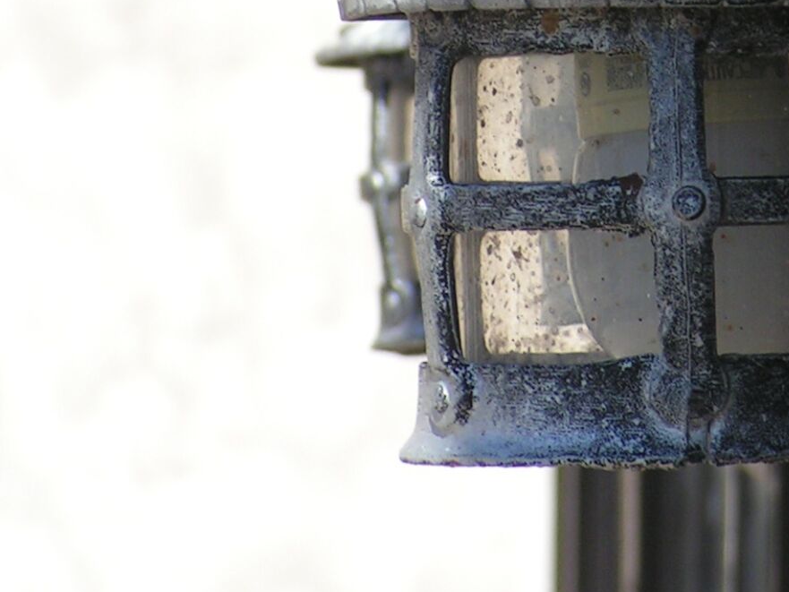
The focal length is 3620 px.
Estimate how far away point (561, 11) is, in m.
0.888
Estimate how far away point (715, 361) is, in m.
0.882
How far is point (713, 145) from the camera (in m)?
0.898
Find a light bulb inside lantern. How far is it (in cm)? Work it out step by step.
Position in the image: (743, 253)
Edges: (637, 55), (740, 349)
Size in pixels = sqrt((740 - 637)^2 + (349 - 55)^2) = 312 px
Real size: about 7.7 cm
Distance from the camera = focal length * real size / size in pixels = 3620 * 7.7 / 312 = 89.3 cm
